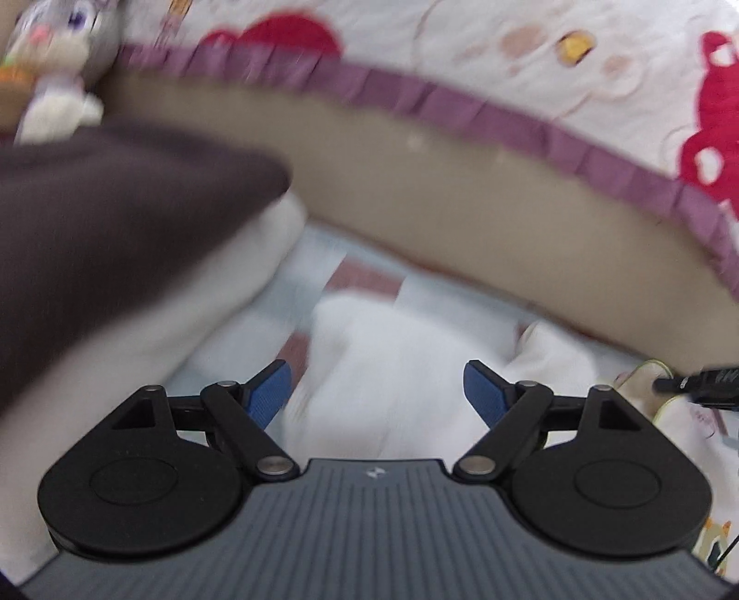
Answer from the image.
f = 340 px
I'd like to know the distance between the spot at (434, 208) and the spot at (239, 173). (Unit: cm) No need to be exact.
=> 23 centimeters
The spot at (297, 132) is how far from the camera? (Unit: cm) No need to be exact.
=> 37 centimeters
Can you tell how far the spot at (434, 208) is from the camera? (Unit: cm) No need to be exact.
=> 38 centimeters
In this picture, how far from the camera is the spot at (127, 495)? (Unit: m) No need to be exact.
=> 0.04 meters
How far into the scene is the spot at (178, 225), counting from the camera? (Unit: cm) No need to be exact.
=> 18 centimeters
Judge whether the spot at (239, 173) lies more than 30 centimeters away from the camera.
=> no
